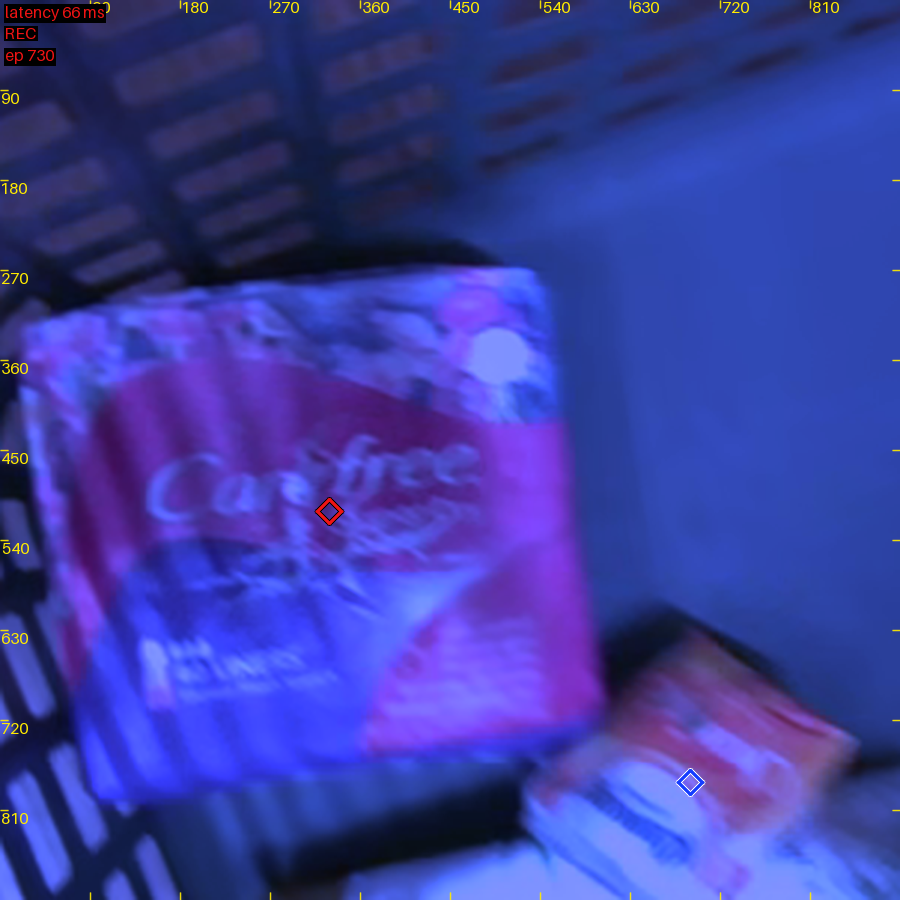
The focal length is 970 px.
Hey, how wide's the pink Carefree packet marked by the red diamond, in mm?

127 mm.

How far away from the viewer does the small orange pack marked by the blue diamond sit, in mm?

251 mm.

